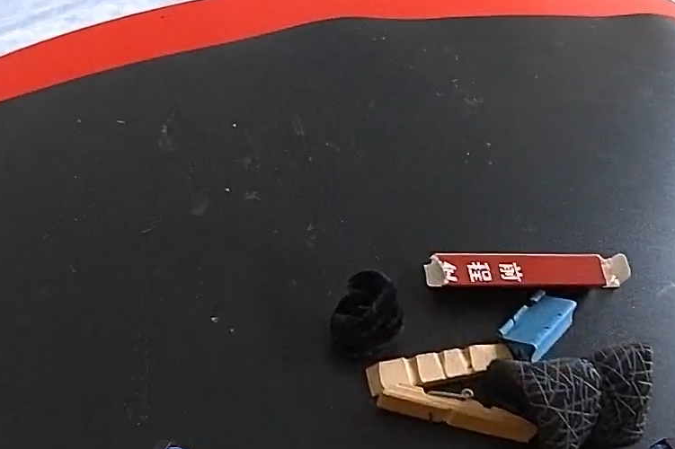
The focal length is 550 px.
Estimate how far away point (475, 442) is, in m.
0.204
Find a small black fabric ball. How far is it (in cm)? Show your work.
Position in the image: (365, 312)
Endpoints: (337, 304), (399, 335)
Size in pixels = sqrt((399 - 337)**2 + (335 - 304)**2) = 69 px
True size ~ 2.6 cm
Distance from the camera = focal length * true size / size in pixels = 550 * 2.6 / 69 = 20.7 cm
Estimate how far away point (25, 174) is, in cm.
24.2
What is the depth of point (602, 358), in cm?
18.9
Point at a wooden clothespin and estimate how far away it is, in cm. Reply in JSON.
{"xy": [458, 412], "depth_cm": 19.7}
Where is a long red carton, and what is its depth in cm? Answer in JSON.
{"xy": [529, 272], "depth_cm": 23.4}
